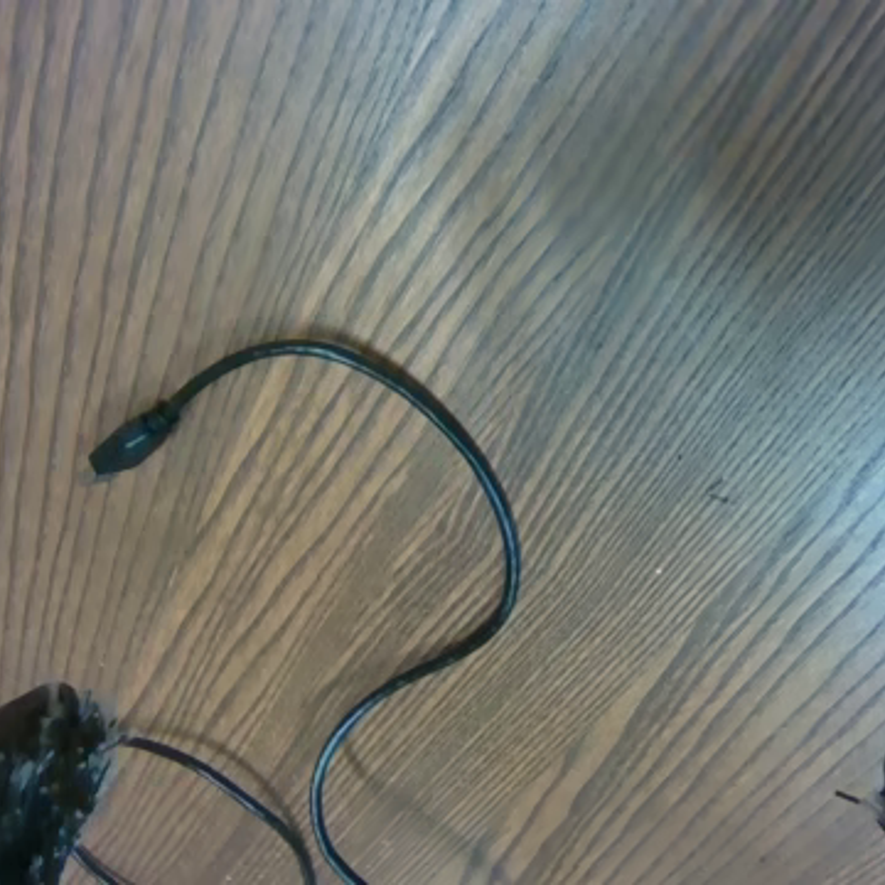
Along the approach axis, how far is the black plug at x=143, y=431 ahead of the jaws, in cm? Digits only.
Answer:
18.0
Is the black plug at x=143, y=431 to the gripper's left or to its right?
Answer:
left
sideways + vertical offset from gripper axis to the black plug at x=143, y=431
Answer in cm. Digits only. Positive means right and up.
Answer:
[-12.6, -4.1]
